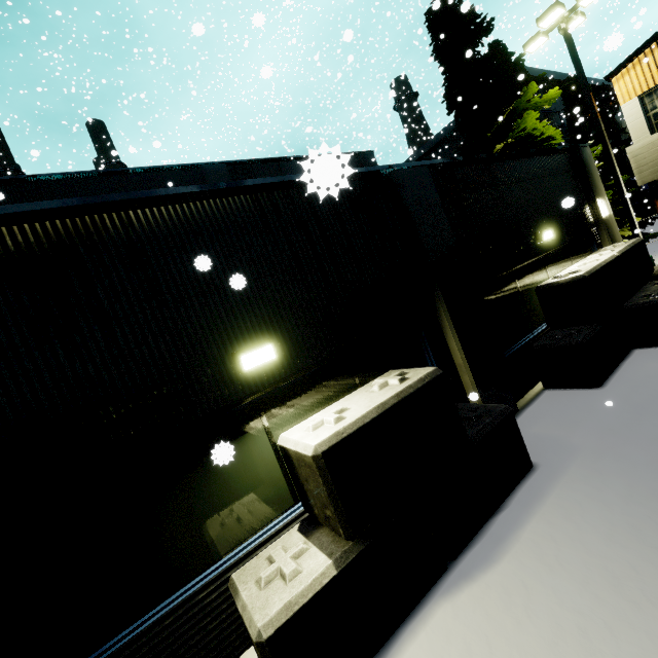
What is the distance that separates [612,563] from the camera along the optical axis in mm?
2973

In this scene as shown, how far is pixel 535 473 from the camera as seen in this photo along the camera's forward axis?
14.7ft

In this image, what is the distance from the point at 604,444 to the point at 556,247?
5892 mm

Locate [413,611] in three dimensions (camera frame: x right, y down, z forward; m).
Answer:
(0.84, 2.80, 3.27)

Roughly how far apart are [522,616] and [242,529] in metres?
2.86

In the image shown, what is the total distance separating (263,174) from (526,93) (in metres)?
10.8

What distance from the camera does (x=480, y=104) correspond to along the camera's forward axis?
527 inches

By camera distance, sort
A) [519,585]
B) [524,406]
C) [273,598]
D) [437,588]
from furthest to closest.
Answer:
[524,406]
[437,588]
[519,585]
[273,598]

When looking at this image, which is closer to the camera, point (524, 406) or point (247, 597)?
point (247, 597)

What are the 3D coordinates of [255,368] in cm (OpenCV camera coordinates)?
(-89, 48, 396)

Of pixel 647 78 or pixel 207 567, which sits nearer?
pixel 207 567

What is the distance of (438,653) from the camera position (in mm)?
2824

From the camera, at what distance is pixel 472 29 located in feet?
44.7

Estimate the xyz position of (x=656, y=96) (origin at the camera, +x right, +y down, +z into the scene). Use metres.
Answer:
(11.42, -8.12, 11.48)

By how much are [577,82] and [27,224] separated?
109 ft

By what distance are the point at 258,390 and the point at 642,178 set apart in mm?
16188

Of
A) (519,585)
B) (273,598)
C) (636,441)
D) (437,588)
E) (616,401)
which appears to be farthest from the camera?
(616,401)

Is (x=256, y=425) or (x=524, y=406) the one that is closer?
(x=256, y=425)

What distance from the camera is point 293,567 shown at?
302cm

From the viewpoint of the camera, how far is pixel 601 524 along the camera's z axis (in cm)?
338

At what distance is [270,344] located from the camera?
4023 millimetres

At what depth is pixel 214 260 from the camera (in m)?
4.03

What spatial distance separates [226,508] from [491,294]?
6311 mm
